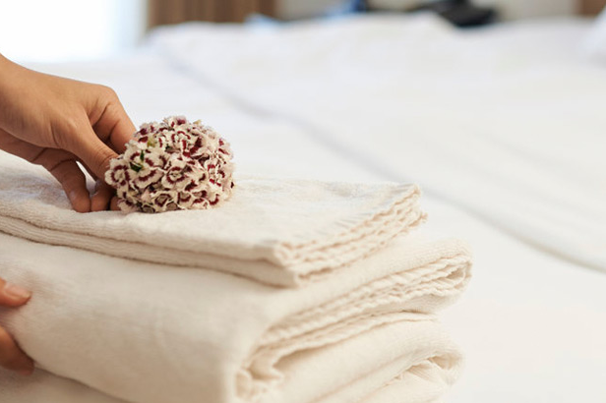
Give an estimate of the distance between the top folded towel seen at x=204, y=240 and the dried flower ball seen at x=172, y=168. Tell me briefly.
Around 9cm.

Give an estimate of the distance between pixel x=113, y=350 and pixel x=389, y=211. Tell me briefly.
Around 18cm.

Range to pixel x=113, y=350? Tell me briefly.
71cm.

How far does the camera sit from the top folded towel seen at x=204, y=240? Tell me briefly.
Close to 74cm.

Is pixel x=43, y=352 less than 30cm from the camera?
no

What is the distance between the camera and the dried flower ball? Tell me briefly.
That's 81cm.

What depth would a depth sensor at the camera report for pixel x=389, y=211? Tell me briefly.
That's 79cm.

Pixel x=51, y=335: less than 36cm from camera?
no

